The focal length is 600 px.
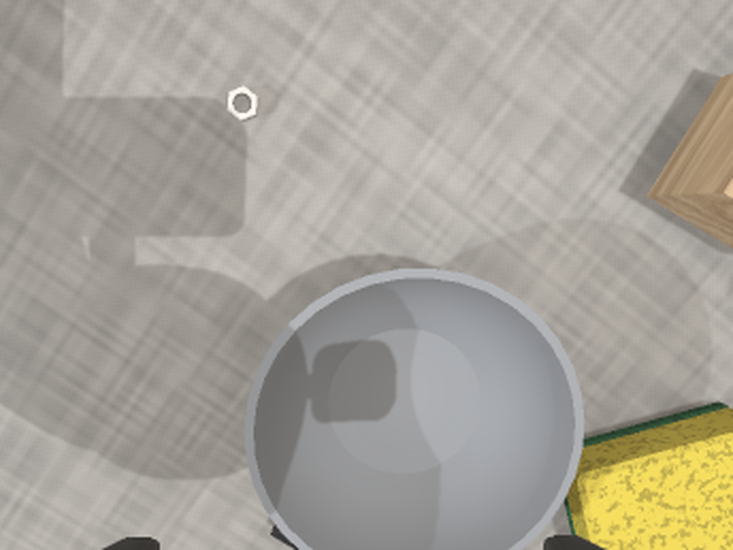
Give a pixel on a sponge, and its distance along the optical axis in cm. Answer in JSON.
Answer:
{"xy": [693, 512], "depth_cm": 20.8}

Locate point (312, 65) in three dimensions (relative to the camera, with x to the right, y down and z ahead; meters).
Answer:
(-0.019, -0.070, 0.217)

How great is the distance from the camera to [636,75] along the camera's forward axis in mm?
221

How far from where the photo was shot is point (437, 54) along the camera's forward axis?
0.218 metres

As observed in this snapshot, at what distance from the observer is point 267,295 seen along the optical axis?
224 millimetres

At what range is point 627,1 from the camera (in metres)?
0.218

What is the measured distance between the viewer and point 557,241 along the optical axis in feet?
0.740

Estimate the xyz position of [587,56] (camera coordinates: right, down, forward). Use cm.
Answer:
(7.6, -7.3, 22.0)

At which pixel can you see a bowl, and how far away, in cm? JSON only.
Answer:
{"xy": [414, 427], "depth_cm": 22.7}

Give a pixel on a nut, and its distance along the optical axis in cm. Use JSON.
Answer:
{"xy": [233, 101], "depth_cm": 21.3}

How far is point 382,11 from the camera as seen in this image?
0.216 meters

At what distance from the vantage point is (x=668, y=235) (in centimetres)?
22.7

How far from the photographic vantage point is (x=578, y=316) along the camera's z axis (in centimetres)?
22.9
